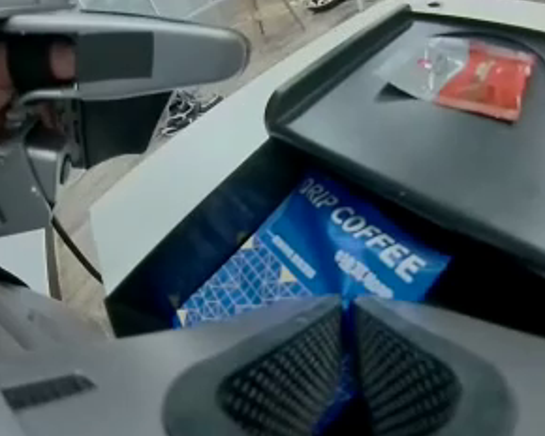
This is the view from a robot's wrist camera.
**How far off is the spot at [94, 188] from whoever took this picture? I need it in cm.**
205.1

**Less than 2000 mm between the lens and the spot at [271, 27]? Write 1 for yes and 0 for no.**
0

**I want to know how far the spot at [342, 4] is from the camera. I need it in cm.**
228.2

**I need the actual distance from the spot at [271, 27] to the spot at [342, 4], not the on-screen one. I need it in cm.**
78.6

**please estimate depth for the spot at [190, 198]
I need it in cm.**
24.6

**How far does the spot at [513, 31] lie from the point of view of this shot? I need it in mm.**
99

